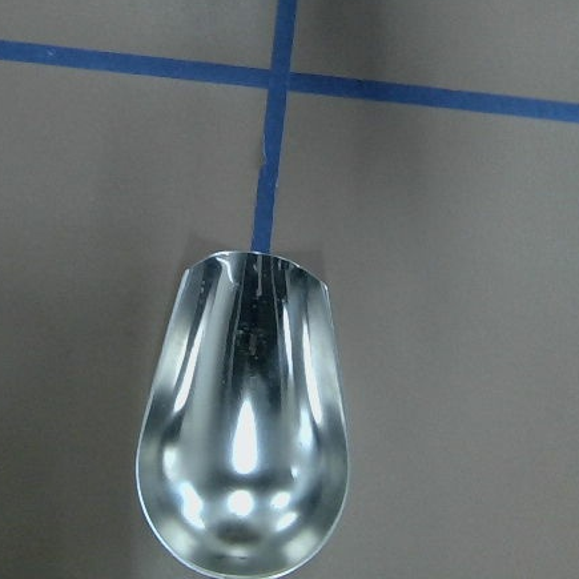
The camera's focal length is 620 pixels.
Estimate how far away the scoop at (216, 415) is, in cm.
29.4
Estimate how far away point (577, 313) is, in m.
0.316
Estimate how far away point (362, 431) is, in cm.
31.6
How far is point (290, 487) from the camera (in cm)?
28.5
